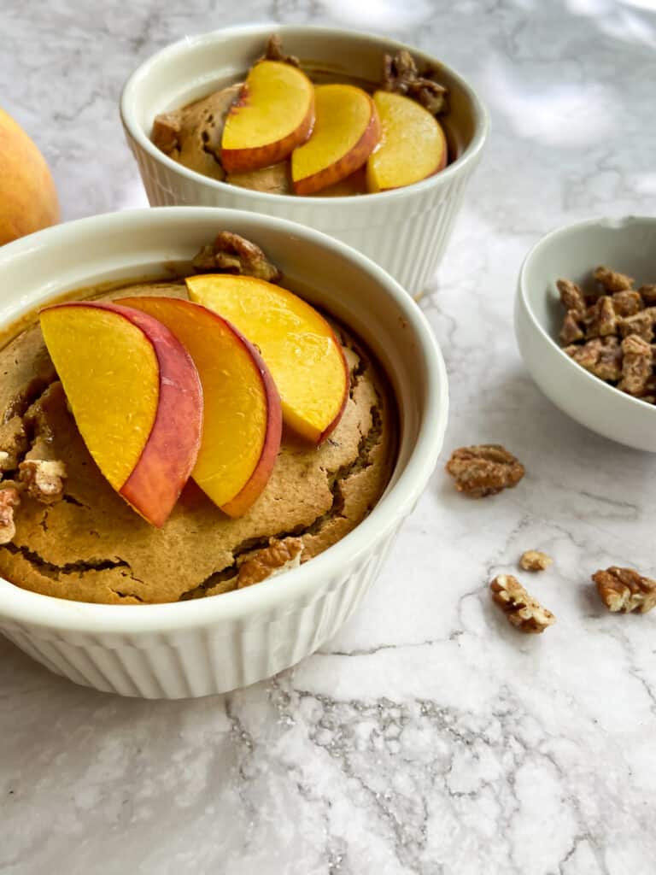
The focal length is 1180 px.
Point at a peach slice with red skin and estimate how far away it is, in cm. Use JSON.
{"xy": [130, 399], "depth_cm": 24.6}
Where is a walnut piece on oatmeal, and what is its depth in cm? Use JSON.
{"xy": [235, 258], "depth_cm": 28.4}
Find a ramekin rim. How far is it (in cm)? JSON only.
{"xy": [292, 197], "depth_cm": 31.7}
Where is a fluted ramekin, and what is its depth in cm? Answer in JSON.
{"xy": [347, 219], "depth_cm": 32.6}
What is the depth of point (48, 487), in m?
0.246
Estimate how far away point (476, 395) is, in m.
0.349
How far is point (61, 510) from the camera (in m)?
0.249
